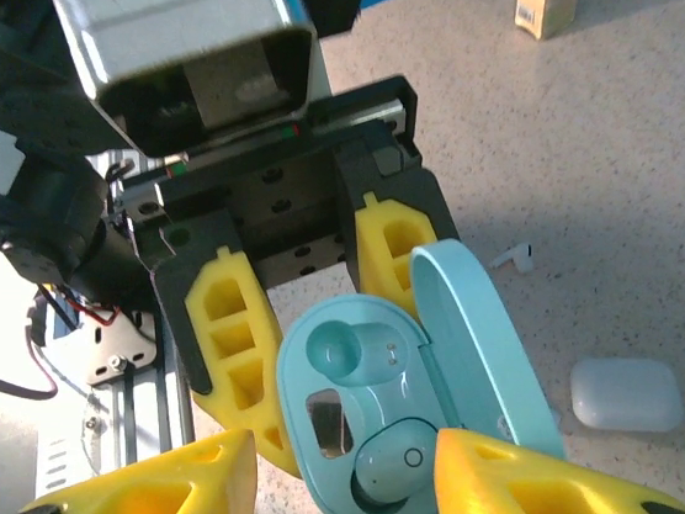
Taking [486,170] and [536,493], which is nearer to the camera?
[536,493]

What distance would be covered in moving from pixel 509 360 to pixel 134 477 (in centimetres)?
6.4

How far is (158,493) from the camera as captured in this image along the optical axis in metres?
0.070

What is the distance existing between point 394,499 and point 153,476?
6.0 centimetres

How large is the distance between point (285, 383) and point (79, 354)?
37.8 cm

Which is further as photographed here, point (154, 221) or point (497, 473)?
point (154, 221)

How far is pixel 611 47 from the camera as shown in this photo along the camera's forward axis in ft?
1.480

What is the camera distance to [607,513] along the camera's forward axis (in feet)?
0.198

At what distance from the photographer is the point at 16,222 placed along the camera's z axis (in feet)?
1.021

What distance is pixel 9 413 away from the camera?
409mm

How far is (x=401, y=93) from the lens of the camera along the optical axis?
0.156 meters

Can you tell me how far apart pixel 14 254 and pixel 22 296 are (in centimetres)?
18.2

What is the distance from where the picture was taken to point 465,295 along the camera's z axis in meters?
0.091

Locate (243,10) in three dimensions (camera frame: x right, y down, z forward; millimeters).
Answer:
(-17, -43, 84)

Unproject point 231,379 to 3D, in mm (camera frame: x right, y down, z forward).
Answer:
(-29, 32, 124)

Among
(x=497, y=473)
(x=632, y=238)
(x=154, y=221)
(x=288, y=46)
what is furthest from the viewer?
(x=632, y=238)

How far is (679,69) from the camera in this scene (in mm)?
421

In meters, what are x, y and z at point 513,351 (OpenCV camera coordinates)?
(0.030, 0.017, 0.085)

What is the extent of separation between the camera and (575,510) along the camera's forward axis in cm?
6.8

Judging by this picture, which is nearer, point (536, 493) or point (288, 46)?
point (536, 493)

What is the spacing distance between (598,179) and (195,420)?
370mm

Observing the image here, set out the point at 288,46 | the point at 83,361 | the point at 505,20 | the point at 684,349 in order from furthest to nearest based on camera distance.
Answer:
1. the point at 505,20
2. the point at 83,361
3. the point at 684,349
4. the point at 288,46

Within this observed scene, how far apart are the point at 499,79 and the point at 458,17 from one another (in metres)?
0.107
